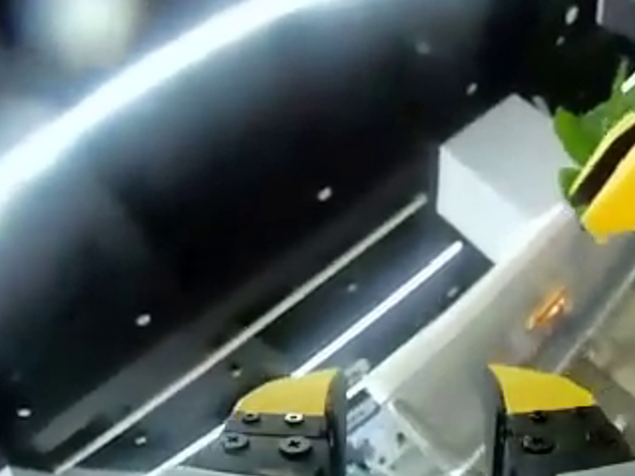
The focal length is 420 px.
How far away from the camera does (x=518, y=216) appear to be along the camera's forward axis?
2980 mm

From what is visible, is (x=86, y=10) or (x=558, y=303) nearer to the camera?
(x=558, y=303)

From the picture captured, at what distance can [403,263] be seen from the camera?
171.75 inches

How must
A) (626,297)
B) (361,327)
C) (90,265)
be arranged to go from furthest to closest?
(361,327) > (90,265) > (626,297)

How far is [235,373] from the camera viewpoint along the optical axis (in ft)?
13.25

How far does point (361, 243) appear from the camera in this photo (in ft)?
12.45

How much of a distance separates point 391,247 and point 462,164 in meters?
1.17

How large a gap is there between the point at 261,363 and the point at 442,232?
235.6 centimetres

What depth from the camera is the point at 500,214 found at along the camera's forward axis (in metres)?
3.18

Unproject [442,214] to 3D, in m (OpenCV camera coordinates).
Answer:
(1.253, -0.230, 4.111)

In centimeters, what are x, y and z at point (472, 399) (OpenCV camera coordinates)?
(8.5, 9.7, 22.3)

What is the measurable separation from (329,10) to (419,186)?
1913mm

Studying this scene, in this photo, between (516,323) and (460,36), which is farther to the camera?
(460,36)

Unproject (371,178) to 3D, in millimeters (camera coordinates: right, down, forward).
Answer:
(430, -479, 3361)

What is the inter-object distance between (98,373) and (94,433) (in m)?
0.94

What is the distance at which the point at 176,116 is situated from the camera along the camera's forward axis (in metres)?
2.22

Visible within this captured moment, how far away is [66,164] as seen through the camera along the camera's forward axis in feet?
6.53

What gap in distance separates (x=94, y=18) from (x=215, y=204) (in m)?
1.42

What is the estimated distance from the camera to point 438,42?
2788 millimetres

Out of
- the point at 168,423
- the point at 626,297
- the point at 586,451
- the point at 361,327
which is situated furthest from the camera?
the point at 361,327

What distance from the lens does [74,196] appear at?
212.5cm

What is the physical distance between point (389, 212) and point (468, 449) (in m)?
3.59
